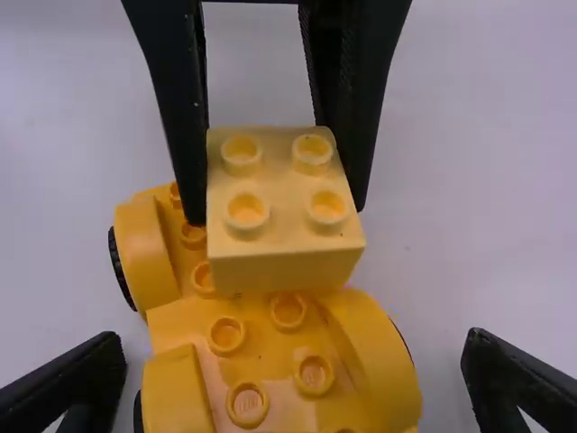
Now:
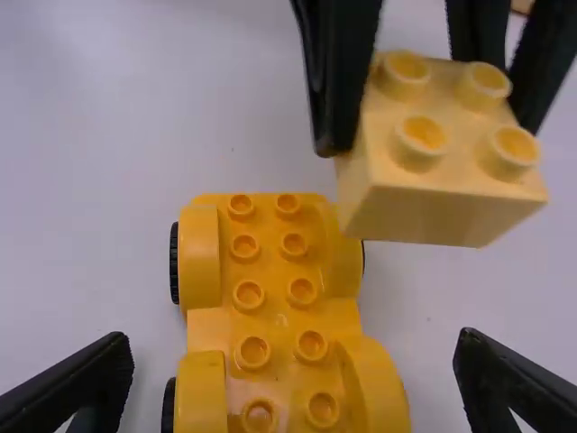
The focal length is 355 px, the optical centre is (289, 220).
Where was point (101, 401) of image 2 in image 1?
on the gripper
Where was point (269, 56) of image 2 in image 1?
hidden
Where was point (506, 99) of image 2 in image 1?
moved
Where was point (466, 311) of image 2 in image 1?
[438, 231]
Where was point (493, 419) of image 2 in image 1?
on the gripper
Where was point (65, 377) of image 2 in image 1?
on the gripper
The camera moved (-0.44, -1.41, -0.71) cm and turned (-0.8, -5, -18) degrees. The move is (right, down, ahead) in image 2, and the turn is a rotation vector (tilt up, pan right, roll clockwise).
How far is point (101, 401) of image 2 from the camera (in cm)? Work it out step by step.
Same point in image 1: it moves with the camera, so can't triangulate
Depth by eye ≈ 8.2 cm
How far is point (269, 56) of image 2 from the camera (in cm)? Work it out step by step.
Same point in image 1: hidden, so can't triangulate
Depth by eye ≈ 21.1 cm
